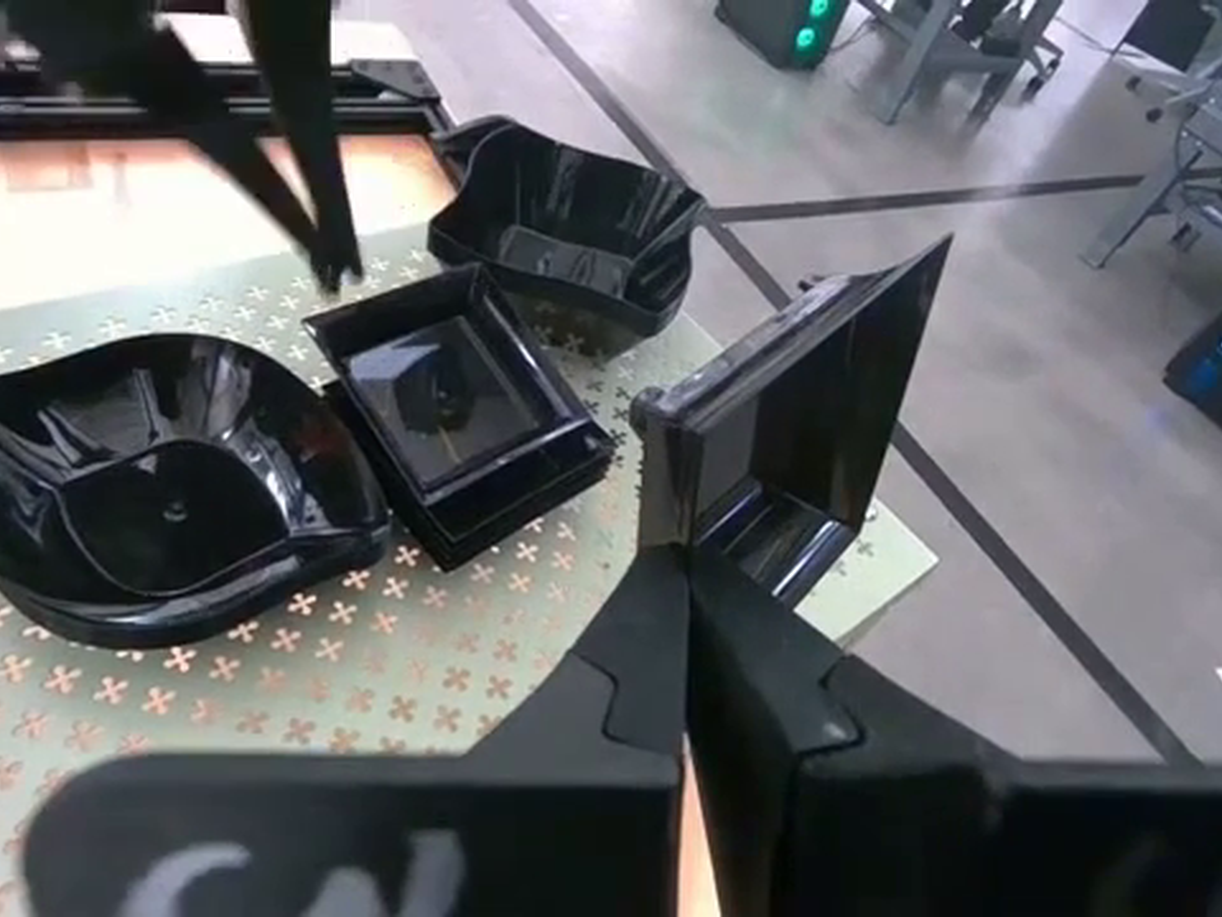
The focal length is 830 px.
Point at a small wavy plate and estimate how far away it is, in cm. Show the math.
Position in the image: (556, 217)
Edge pixels: (459, 194), (688, 272)
Size in pixels = sqrt((688 - 459)^2 + (272 - 194)^2) = 242 px
True size ≈ 8.9 cm
Distance from the camera = focal length * true size / size in pixels = 830 * 8.9 / 242 = 30.5 cm
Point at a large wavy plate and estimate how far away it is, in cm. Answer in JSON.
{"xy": [164, 485], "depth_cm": 22.2}
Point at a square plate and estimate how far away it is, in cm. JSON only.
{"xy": [459, 406], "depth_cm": 25.2}
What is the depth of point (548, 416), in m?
0.26
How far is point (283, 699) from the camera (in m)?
0.20
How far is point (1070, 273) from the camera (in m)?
2.72
